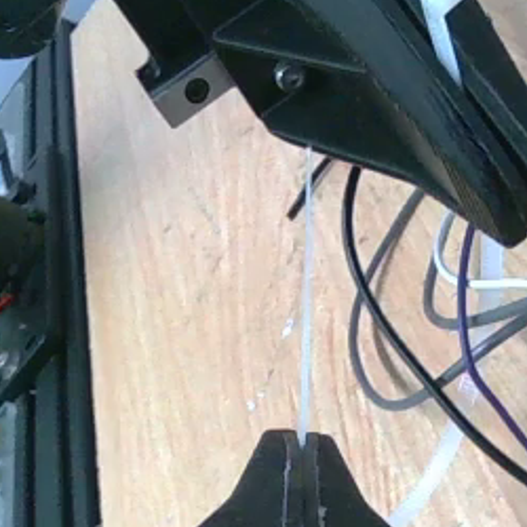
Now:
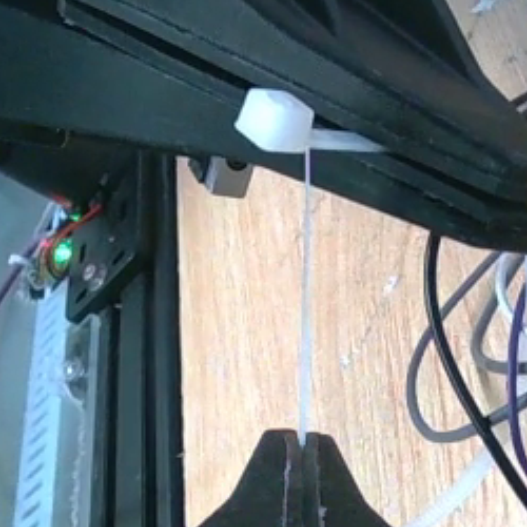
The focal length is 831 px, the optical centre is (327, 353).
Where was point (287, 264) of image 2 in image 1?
[192, 324]
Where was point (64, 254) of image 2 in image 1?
out of view
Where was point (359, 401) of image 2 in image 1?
hidden
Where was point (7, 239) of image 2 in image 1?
out of view
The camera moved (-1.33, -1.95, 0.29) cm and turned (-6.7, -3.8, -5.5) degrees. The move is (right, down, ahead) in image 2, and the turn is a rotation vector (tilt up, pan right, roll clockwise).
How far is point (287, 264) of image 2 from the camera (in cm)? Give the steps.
In image 1: (192, 324)
Lens distortion: small
Corrected for the turn = (192, 324) rotated by (6.7, 3.8, 5.5) degrees = (255, 216)
Disparity in y = 216 - 264 = -48 px
Pixels from centre = 216 - 353 = -137 px
Depth = (focal length · move down - pixels from centre · move ahead) / disparity = (831 · (-1.95) - (-137) · 0.29) / (-48) = (-1620.45 - (-39.73)) / (-48) = -1580.72 / (-48) = 32.9 cm
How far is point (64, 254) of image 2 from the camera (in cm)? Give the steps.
In image 1: out of view, so can't triangulate
Depth by eye ≈ 47.0 cm
